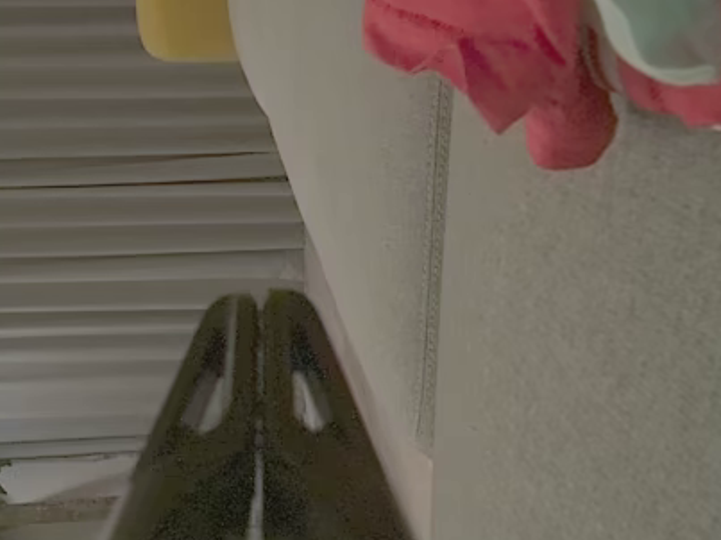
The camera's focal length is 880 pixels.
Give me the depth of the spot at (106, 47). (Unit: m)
3.485

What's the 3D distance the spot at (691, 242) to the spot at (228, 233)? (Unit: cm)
372.7

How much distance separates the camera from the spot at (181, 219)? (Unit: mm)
3801

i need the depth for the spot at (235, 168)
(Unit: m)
3.764

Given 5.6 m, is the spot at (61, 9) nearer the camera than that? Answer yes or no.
yes

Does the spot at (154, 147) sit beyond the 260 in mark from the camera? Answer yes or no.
no

